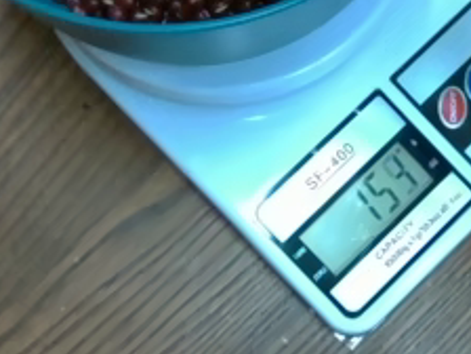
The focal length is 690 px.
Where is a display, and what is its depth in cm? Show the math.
Pixel: (375, 199)
Opposite edges: (316, 256), (417, 161)
Size in the image = sqrt((417 - 316)^2 + (256 - 161)^2) = 139 px
Actual size ≈ 5.2 cm
Depth = focal length * actual size / size in the image = 690 * 5.2 / 139 = 25.8 cm
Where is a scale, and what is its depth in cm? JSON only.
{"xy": [356, 142], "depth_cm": 25.5}
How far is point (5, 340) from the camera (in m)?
0.264
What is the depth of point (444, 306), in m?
0.265
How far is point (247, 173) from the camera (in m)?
0.253
